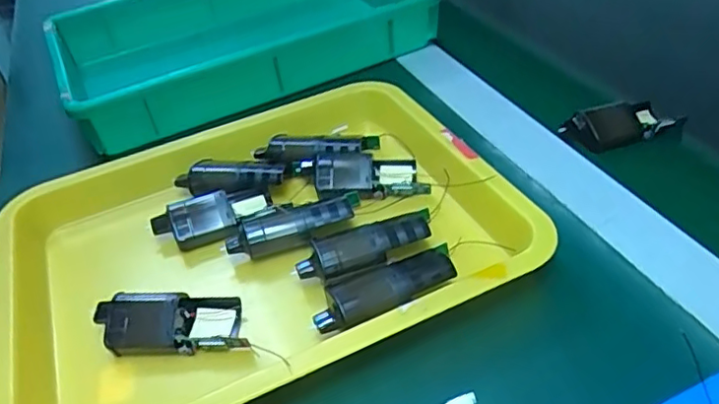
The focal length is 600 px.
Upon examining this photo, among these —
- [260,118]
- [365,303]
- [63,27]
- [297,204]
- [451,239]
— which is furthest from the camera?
[63,27]

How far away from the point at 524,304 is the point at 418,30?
35.0 cm

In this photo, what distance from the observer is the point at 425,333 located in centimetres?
35.4

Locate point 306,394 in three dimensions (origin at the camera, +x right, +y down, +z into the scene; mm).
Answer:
(-29, 106, 332)

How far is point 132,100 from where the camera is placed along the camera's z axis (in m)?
0.521

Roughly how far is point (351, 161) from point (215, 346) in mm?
177

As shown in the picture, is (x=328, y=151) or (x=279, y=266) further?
(x=328, y=151)

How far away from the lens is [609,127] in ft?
1.601

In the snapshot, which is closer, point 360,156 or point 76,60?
point 360,156

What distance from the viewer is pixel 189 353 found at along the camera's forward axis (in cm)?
36.1

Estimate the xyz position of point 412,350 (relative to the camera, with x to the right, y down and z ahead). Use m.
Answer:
(0.030, 0.086, 0.348)

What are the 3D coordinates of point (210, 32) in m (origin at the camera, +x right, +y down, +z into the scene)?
(-0.188, -0.214, 0.757)

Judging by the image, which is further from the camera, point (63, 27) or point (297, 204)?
point (63, 27)

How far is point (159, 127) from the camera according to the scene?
1.917ft

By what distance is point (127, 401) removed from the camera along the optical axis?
13.71 inches

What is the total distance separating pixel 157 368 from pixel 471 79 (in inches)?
15.51

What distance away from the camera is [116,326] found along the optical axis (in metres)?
0.371

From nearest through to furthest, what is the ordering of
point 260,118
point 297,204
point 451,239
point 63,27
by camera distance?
1. point 451,239
2. point 297,204
3. point 260,118
4. point 63,27

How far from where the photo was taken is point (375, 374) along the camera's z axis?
0.338 meters

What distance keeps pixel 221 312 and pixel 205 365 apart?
3.6 cm

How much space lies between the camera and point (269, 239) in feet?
1.359

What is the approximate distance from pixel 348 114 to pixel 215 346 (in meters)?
0.249

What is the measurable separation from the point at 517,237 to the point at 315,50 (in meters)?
0.297
